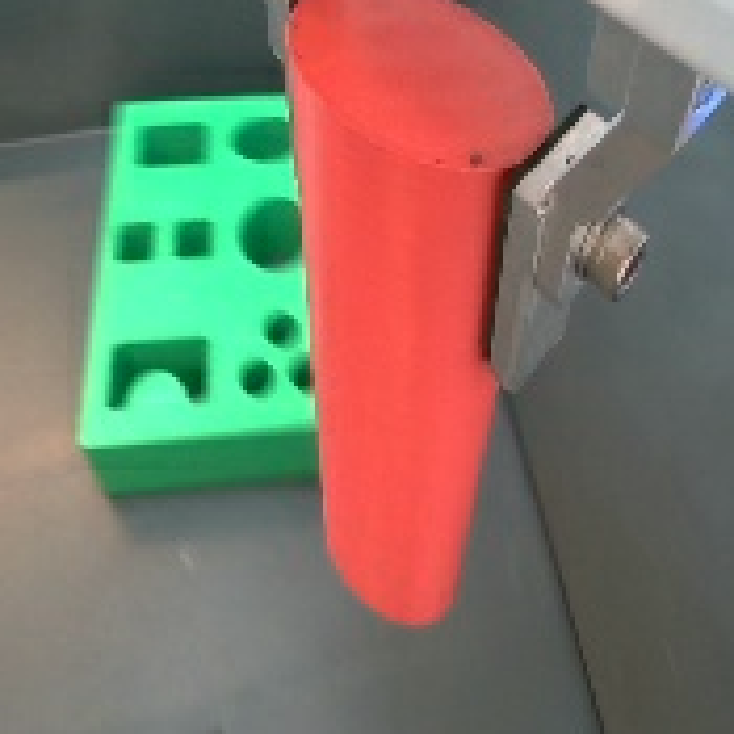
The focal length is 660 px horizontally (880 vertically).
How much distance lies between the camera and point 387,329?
0.455 feet

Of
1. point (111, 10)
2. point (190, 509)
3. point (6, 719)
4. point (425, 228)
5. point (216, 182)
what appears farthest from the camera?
point (111, 10)

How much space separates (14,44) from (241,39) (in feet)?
0.58

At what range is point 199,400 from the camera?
0.46 meters

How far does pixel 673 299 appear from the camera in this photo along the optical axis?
39.2cm

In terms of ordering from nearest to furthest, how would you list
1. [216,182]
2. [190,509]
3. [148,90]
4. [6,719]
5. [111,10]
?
[6,719]
[190,509]
[216,182]
[111,10]
[148,90]

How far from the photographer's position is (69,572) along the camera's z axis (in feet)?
1.34

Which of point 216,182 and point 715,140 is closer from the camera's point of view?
point 715,140

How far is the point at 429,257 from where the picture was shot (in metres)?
0.12

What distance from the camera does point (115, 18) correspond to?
0.53 metres

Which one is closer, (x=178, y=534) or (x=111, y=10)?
(x=178, y=534)

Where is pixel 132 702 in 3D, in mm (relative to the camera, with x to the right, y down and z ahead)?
(-135, 145, 379)

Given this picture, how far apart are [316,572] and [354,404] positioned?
0.27 m

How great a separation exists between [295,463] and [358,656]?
10.0 cm

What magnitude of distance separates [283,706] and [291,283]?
202 mm

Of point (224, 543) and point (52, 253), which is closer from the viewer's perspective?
point (224, 543)

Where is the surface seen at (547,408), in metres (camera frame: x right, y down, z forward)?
(0.124, 0.022, 0.444)

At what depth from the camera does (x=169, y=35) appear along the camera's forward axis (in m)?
0.55

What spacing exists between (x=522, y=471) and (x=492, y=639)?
9.2 cm

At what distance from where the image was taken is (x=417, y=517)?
0.18 meters

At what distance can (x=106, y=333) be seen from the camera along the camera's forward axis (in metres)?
0.42

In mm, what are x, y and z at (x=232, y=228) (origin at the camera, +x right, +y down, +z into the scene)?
(-94, -73, 466)

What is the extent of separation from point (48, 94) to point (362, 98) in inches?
20.49
